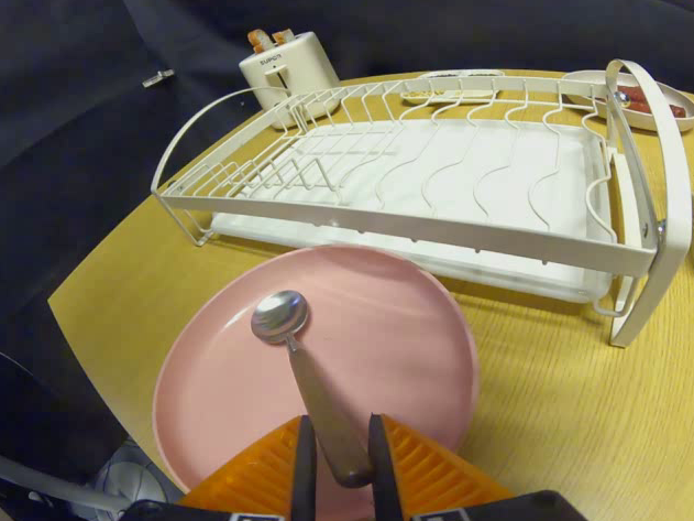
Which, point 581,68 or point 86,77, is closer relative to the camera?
point 581,68

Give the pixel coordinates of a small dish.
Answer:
(687,120)

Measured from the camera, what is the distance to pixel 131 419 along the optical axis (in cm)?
22.6

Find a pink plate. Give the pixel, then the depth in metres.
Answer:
(387,339), 0.204 metres

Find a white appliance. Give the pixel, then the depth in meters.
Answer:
(288, 69), 0.469 meters

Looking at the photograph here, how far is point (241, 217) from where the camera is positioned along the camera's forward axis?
14.60 inches

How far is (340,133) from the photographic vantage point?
451 mm

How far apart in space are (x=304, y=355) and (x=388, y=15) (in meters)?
0.766

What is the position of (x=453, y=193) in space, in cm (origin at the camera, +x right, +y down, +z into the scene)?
(8.8, -6.4, 28.4)

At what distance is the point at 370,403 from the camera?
17.8 cm

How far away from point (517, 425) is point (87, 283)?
0.552 m

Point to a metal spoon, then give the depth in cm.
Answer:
(301, 361), 19.6 cm

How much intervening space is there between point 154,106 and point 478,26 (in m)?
0.860

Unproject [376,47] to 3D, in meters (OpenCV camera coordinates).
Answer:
(0.067, -0.538, 0.663)

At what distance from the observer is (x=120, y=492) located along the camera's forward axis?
0.810 m

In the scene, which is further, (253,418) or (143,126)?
(143,126)

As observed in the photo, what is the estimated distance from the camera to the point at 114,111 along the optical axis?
0.758 metres

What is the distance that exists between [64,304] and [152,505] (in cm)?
52.3

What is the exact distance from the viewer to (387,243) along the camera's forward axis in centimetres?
26.7

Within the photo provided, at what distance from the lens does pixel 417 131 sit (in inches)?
15.29

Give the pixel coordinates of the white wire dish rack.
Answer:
(420, 185)

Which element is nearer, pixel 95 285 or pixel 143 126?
pixel 95 285
